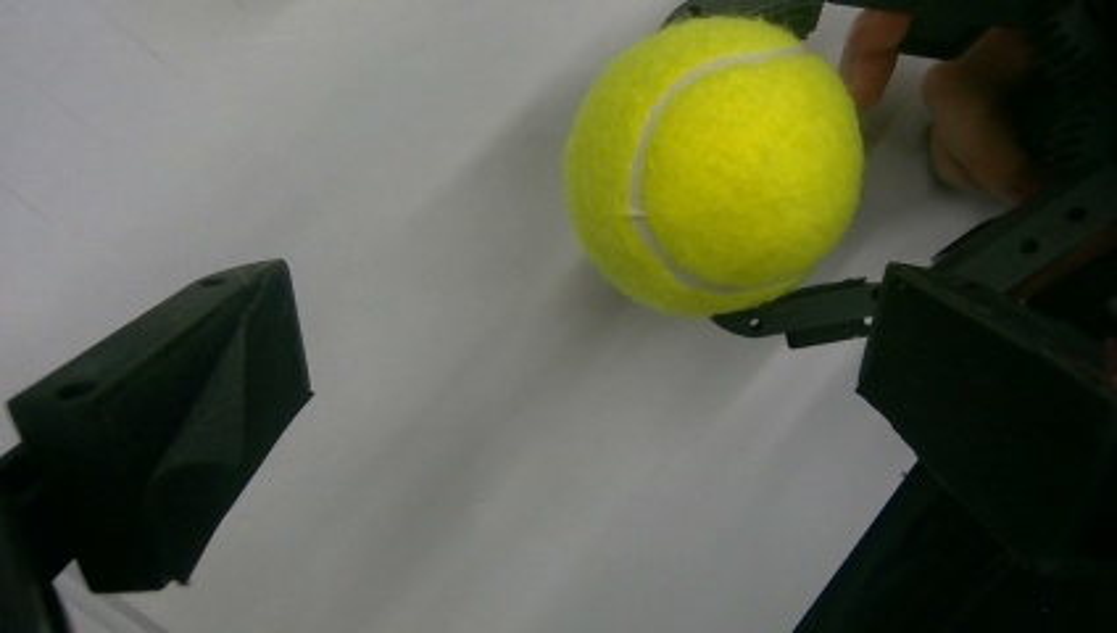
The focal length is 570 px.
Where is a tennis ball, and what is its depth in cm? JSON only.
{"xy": [715, 159], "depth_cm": 10.8}
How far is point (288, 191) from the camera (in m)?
0.184
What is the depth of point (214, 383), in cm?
6.7
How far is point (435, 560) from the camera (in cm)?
18.6
